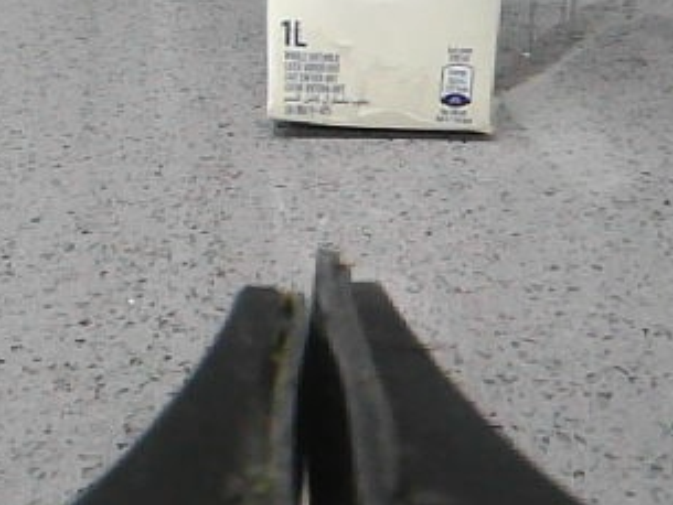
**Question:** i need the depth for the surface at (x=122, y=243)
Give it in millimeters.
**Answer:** The depth is 297 mm.

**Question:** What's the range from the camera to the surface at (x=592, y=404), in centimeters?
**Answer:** Somewhere near 24.2 cm.

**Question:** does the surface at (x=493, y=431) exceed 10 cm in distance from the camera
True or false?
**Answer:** False.

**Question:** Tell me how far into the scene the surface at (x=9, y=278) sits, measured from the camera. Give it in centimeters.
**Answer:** Roughly 28.2 cm.

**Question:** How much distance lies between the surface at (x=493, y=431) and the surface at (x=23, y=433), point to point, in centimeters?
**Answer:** About 16.9 cm.

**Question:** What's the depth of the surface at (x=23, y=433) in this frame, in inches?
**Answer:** I'd say 9.2 in.

